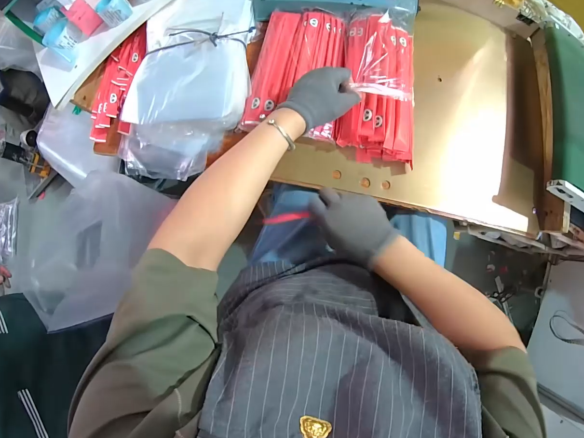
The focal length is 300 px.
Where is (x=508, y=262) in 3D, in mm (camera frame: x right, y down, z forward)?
(867, 173, 943)

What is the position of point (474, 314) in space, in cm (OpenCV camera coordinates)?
(20.8, 11.1, 27.9)

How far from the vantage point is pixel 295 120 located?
33.5cm

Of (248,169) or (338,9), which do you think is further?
(338,9)

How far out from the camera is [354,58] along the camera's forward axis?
40.7 cm

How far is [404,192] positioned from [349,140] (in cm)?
12.7

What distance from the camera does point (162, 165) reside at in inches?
18.60

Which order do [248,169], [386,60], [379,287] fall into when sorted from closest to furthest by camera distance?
[248,169], [379,287], [386,60]

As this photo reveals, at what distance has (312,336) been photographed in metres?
0.227

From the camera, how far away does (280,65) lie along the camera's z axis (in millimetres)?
436

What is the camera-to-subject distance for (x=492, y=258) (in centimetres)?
93.6

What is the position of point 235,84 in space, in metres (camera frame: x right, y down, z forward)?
(-0.091, -0.209, 0.422)

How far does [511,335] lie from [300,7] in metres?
0.620

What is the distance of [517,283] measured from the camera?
0.929 m

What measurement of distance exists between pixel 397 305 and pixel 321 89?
0.947ft

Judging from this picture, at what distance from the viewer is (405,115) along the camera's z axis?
407 mm

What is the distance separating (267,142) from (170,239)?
0.476 ft

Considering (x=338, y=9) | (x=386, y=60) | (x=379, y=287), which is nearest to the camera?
(x=379, y=287)

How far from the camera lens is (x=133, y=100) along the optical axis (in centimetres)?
41.0

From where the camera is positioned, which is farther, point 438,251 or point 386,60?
point 438,251

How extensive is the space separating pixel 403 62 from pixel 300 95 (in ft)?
0.666

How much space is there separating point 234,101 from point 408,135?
0.270 meters
